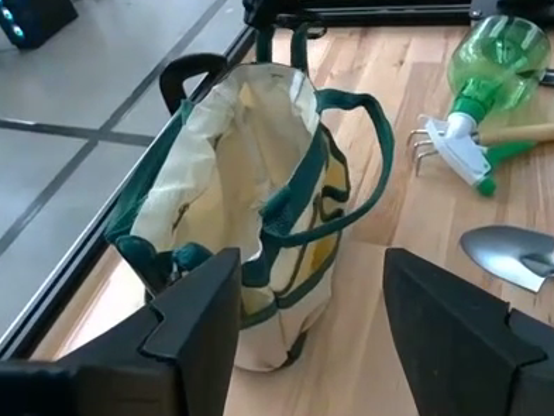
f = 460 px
i need the depth for the spot at (x=2, y=48)
Reply in plain English.
The camera sees the spot at (x=2, y=48) at a depth of 312.6 cm.

Judging by depth only, is the spot at (x=498, y=66) nearer to the viewer than the spot at (x=386, y=351)? Answer yes or no.
No

How far from the camera would you say the spot at (x=95, y=358) is? Reply in plain English.
Relative to the camera, the spot at (x=95, y=358) sits at a depth of 5.9 cm.

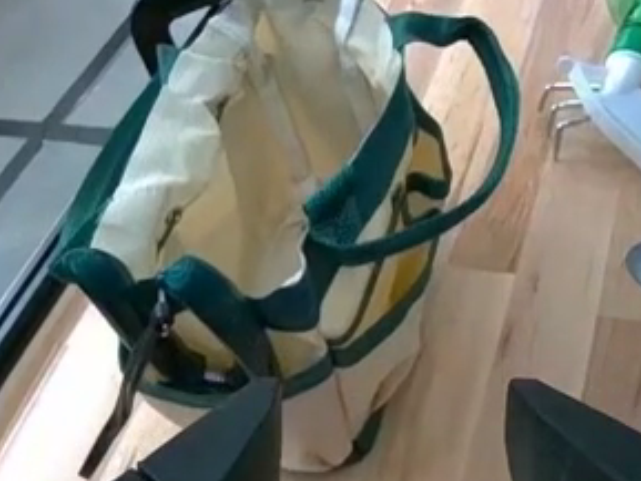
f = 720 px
i need the depth for the spot at (x=497, y=67)
Reply in plain English.
The camera sees the spot at (x=497, y=67) at a depth of 29.8 cm.

Judging by depth only, is the spot at (x=182, y=165) nearer to the viewer than the spot at (x=338, y=298)? Answer yes or no.
No

How far from the camera would you say the spot at (x=38, y=287) is? Reply in plain English.
Relative to the camera, the spot at (x=38, y=287) sits at a depth of 45.3 cm.

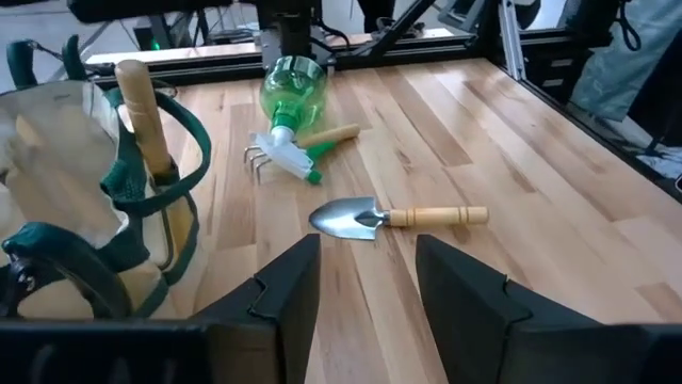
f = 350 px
i need the depth for the spot at (x=346, y=105)
Reply in plain English.
The camera sees the spot at (x=346, y=105) at a depth of 53.2 cm.

Judging by depth only, is the spot at (x=571, y=267) nearer to the viewer than the spot at (x=497, y=300)? Answer yes or no.
No

How far from the camera would you say the spot at (x=212, y=224) is? Reply in plain English.
Relative to the camera, the spot at (x=212, y=224) sits at a depth of 35.0 cm.

